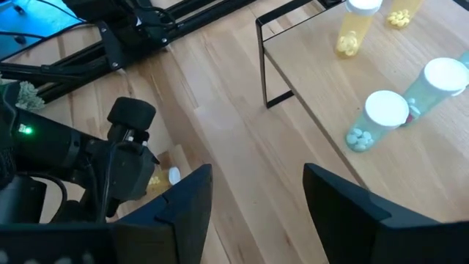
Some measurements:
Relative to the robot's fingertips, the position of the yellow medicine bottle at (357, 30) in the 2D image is higher.
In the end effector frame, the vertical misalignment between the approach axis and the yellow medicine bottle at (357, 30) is 7 cm up.
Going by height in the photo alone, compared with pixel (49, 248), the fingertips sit higher.
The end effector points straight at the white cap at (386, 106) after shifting 8 cm right and 2 cm up.
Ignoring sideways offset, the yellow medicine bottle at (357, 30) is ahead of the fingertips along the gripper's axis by 14 cm.
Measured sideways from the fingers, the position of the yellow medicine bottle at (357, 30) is 10 cm right.
